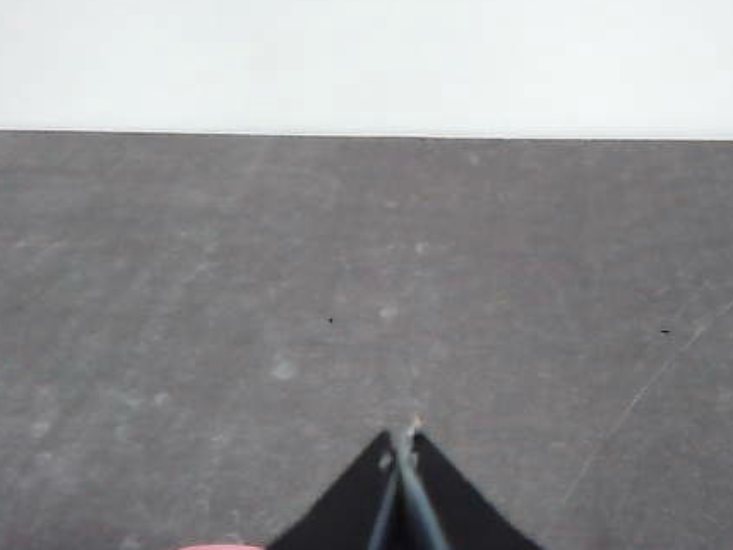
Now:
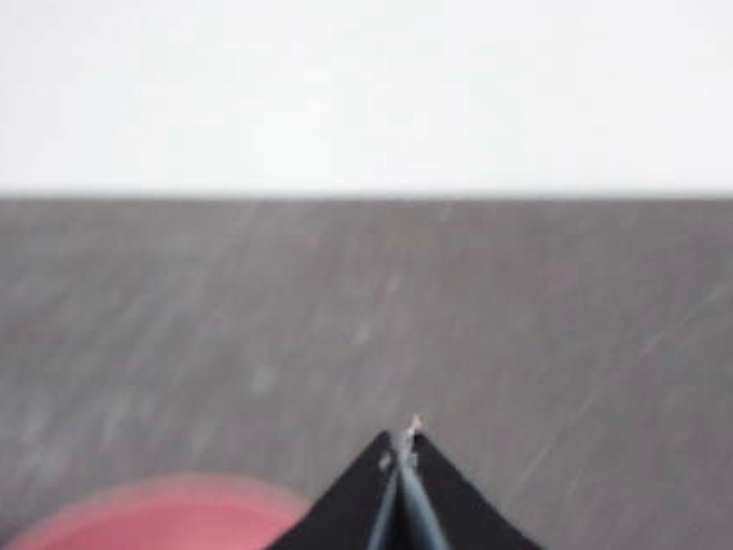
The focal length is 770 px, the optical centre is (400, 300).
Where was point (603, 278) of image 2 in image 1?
[648, 243]
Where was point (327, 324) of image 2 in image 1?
[351, 298]
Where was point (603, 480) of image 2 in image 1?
[653, 498]
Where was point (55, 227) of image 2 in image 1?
[54, 171]
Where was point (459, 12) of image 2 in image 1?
out of view
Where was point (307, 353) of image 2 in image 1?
[330, 334]
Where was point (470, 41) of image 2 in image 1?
out of view
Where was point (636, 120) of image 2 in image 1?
[688, 53]
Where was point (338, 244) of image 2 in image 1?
[358, 196]
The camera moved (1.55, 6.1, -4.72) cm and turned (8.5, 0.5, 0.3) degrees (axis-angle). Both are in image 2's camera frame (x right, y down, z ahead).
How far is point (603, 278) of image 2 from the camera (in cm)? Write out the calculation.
Same point in image 1: (648, 243)
Lens distortion: small
With the camera's turn undone = (648, 243) rotated by (-8.5, -0.5, -0.3) degrees = (641, 356)
Shift in y = 356 - 278 = 78 px
Pixels from centre = 356 - 300 = 56 px
Depth = (focal length * move down - pixels from centre * move ahead) / shift = (770 * 6.1 - 56 * (-4.72)) / 78 = (4697 - (-264.32)) / 78 = 4961.32 / 78 = 63.6 cm
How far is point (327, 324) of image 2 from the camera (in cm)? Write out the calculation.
Same point in image 1: (351, 298)
Lens distortion: small
With the camera's turn undone = (351, 298) rotated by (-8.5, -0.5, -0.3) degrees = (344, 413)
Shift in y = 413 - 324 = 89 px
Pixels from centre = 413 - 300 = 113 px
Depth = (focal length * move down - pixels from centre * move ahead) / shift = (770 * 6.1 - 113 * (-4.72)) / 89 = (4697 - (-533.36)) / 89 = 5230.36 / 89 = 58.8 cm
